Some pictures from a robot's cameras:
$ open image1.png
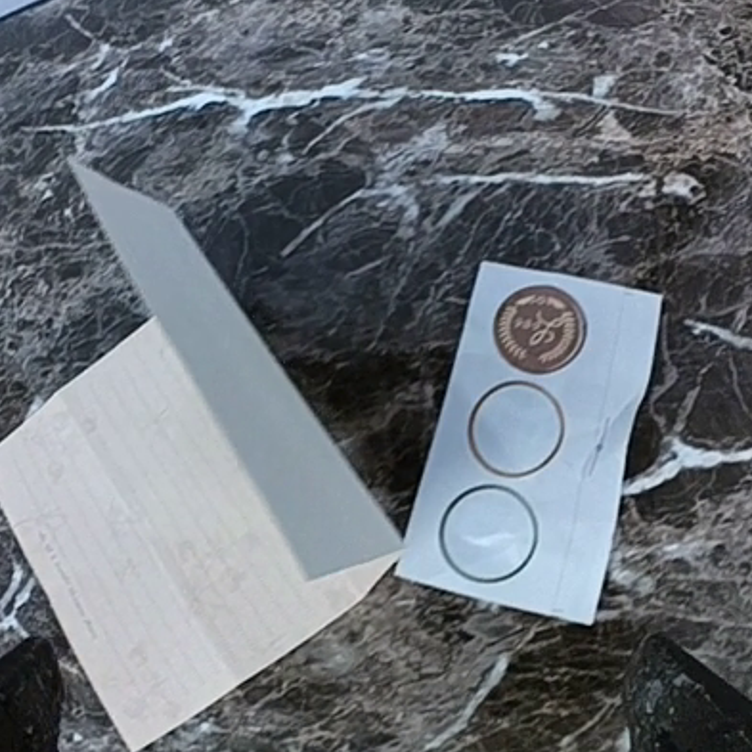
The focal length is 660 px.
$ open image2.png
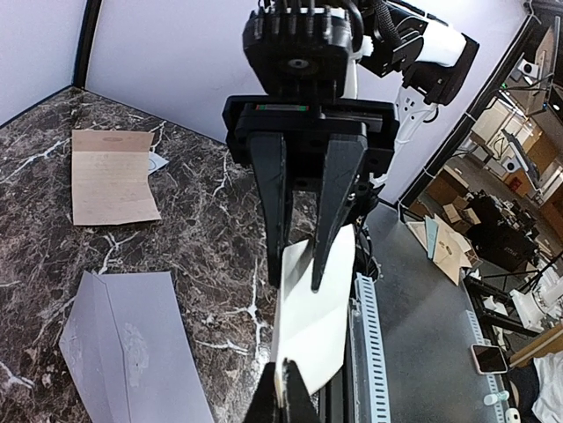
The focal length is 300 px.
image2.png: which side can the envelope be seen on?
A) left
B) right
A) left
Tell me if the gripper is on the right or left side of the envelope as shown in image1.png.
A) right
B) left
A) right
